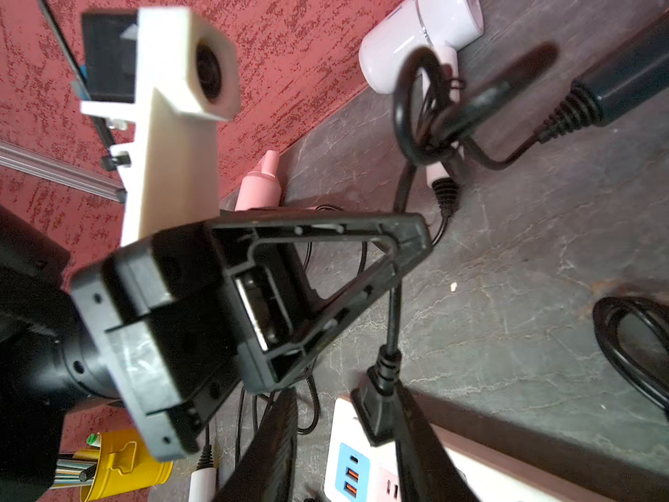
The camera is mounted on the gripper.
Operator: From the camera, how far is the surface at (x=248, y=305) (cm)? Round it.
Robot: 10 centimeters
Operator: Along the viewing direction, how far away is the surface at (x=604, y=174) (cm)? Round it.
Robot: 18 centimeters
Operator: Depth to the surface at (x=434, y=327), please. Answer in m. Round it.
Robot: 0.24 meters
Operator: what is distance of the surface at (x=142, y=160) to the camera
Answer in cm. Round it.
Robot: 10 centimeters
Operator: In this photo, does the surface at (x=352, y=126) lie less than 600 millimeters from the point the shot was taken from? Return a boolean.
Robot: true
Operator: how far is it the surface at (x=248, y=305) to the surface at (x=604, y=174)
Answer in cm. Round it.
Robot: 24 centimeters
